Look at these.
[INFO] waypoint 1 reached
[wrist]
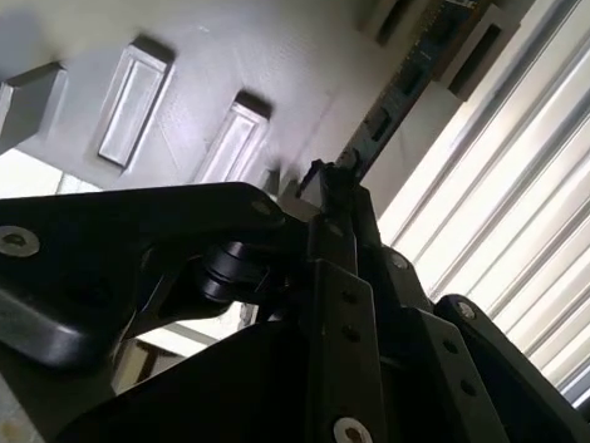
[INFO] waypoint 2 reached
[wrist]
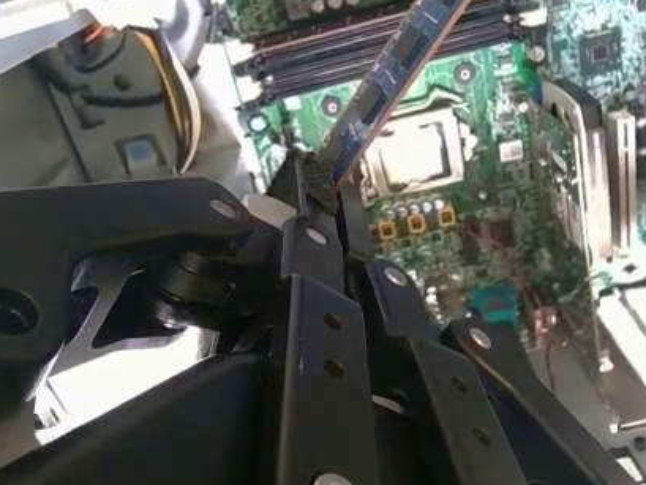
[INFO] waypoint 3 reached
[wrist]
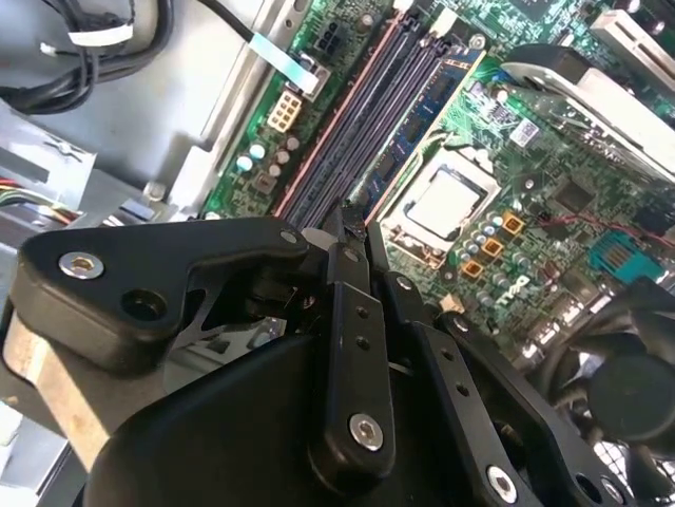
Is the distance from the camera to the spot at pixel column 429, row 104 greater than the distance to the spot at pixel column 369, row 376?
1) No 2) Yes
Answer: 2
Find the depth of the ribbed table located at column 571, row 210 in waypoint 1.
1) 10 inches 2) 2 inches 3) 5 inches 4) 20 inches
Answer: 1
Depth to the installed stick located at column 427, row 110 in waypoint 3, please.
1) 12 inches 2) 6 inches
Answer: 2
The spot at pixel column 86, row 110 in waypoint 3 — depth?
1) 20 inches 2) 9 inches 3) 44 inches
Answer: 2
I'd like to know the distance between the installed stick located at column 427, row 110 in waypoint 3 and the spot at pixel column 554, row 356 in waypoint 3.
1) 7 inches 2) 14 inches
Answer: 1
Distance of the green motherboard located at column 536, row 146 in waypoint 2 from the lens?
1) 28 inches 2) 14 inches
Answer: 2
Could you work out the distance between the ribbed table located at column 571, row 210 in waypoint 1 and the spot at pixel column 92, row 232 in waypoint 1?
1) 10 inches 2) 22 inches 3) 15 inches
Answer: 1
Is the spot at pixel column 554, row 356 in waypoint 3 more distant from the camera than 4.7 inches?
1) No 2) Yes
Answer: 2
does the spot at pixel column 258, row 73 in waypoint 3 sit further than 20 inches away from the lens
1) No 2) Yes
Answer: 1
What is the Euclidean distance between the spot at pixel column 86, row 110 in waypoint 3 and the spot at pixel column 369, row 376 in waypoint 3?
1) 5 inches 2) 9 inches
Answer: 2
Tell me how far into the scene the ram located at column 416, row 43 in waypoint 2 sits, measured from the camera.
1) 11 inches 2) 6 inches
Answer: 2
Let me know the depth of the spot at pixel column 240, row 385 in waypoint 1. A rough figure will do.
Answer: 3 inches
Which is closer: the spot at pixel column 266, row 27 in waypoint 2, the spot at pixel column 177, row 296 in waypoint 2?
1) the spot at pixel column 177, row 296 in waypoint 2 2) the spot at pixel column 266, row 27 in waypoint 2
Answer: 1
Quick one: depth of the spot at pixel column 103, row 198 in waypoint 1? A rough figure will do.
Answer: 4 inches
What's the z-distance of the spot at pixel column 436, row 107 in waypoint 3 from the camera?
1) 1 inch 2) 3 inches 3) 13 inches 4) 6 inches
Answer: 4
